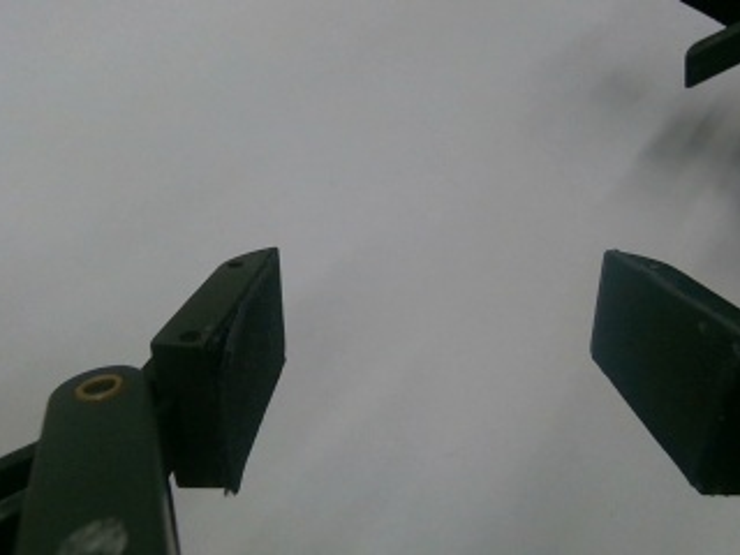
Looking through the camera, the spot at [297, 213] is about 235 millimeters away.
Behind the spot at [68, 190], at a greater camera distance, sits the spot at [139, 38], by 58 millimeters.
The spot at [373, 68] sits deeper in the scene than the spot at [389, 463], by 120 millimeters.
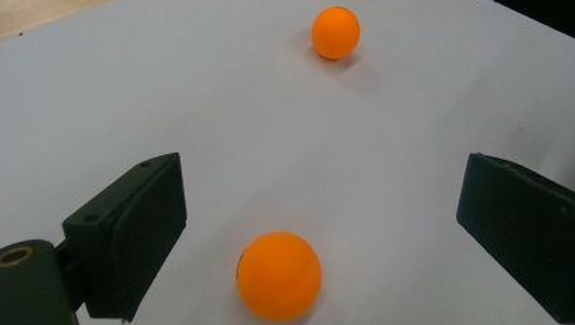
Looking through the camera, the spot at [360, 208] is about 190 millimeters away.
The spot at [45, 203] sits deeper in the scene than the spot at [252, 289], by 38 millimeters.
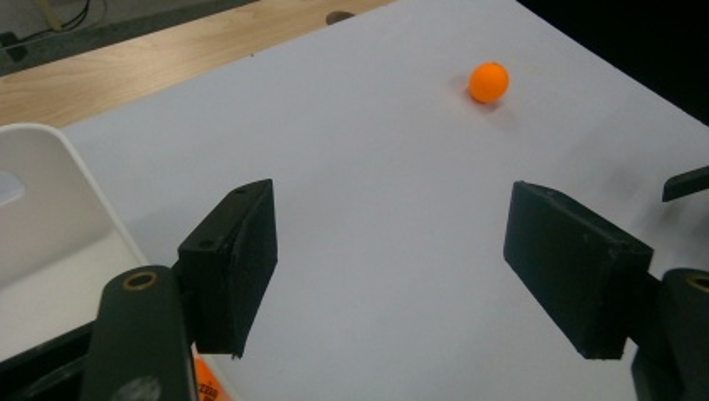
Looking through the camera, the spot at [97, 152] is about 281 millimeters away.
